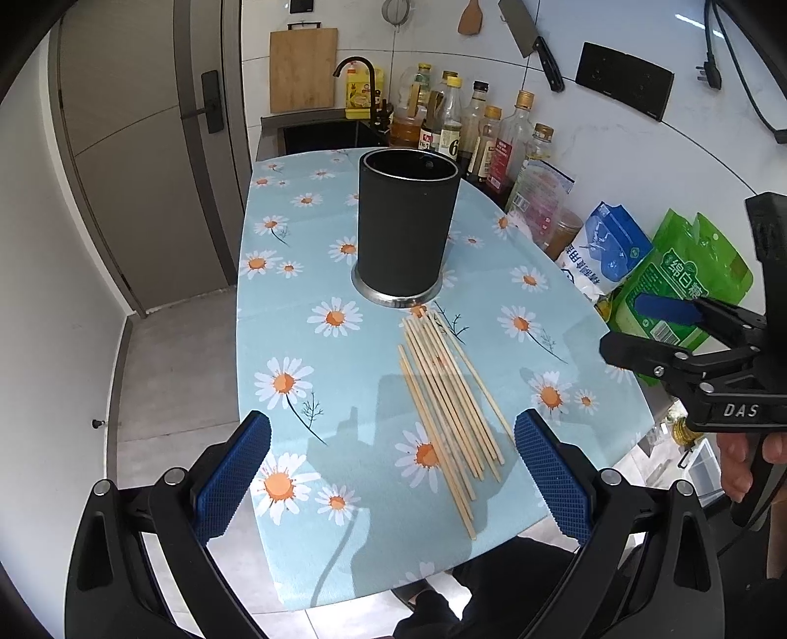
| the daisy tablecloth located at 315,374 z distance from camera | 30.4 cm |
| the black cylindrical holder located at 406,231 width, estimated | 10.0 cm |
